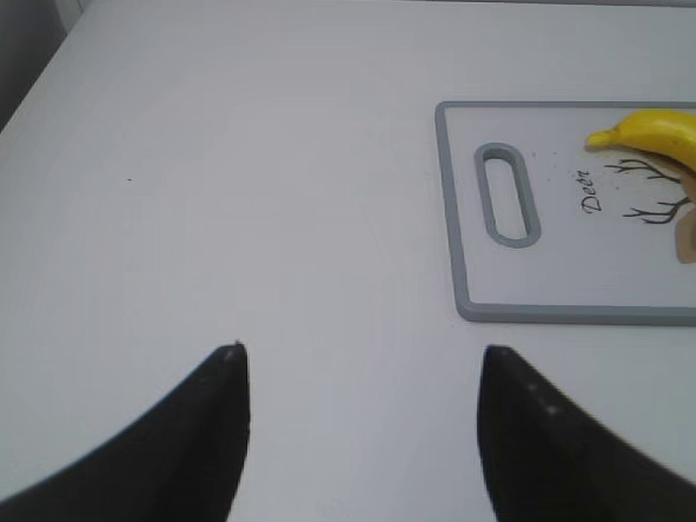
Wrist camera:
**Question:** What depth does the camera see the spot at pixel x=576, y=205 at? Tell me briefly.
**Answer:** 17.3 inches or so.

**Question:** distance from camera to the spot at pixel x=684, y=198? Tell me briefly.
**Answer:** About 17.4 inches.

**Question:** Which is farther away in this picture, the spot at pixel x=539, y=390 or the spot at pixel x=676, y=400? Answer in a sentence.
**Answer:** I think the spot at pixel x=676, y=400.

**Question:** I'd like the distance from the camera to the spot at pixel x=596, y=430. Answer in a sentence.
**Answer:** I'd say 3.5 inches.

